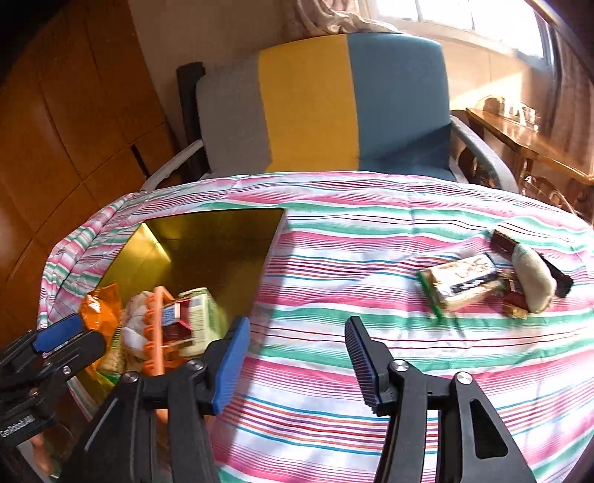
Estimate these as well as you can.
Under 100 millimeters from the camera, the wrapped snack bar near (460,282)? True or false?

false

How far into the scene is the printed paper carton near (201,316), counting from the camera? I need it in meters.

It's roughly 0.194 meters from the lens.

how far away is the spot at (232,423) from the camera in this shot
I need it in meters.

Maybe 0.156 meters.

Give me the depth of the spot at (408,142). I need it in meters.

Looks like 0.705 meters.

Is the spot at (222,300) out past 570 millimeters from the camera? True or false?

false

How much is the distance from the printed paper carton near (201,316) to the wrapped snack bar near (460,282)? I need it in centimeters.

Just about 25.8 centimeters.

